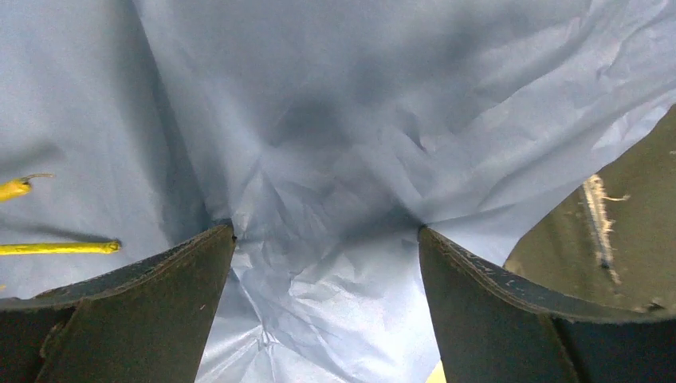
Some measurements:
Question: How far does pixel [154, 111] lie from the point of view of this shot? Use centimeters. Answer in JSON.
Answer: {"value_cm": 13.0}

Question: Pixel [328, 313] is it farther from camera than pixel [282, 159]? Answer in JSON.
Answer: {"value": true}

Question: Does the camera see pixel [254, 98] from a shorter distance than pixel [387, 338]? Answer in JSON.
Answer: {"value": true}

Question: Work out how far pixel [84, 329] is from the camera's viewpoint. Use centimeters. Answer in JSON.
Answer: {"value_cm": 6.4}

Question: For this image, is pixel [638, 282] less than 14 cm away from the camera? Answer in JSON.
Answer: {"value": false}

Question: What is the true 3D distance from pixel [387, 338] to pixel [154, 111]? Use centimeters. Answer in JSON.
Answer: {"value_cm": 14.9}

